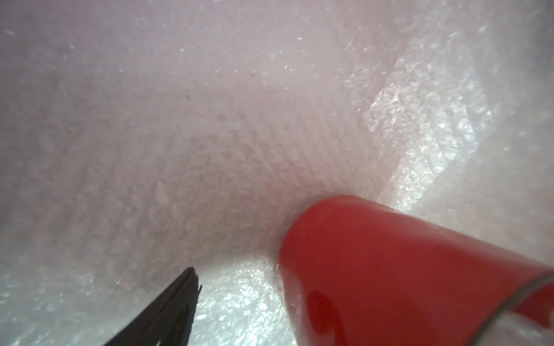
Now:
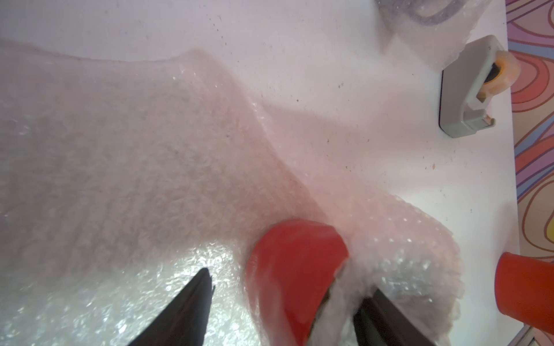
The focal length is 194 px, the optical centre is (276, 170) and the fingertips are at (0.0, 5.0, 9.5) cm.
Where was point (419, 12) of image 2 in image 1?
out of view
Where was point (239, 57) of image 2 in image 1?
out of view
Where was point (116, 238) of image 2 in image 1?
[128, 189]
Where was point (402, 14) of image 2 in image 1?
out of view
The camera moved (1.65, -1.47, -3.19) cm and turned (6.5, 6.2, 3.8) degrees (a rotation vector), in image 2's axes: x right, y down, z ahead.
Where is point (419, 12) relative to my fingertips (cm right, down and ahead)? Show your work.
Match in image 1: out of view, so can't triangulate
Depth ≈ 19.2 cm
Right of the camera ≈ 14.2 cm
Down from the camera ≈ -14.7 cm
From the fingertips = (right, down, depth) − fingertips = (14.2, -14.7, 19.2) − (0.0, 5.0, 9.5) = (14.2, -19.7, 9.7) cm
Between the fingers? no
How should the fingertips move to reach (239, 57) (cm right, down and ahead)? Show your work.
Match in image 1: out of view, so can't triangulate
Depth ≈ 14.4 cm
Right of the camera ≈ -2.8 cm
Down from the camera ≈ -7.8 cm
From the fingertips = (right, down, depth) − fingertips = (-2.8, -7.8, 14.4) − (0.0, 5.0, 9.5) = (-2.8, -12.8, 4.9) cm
Between the fingers? no
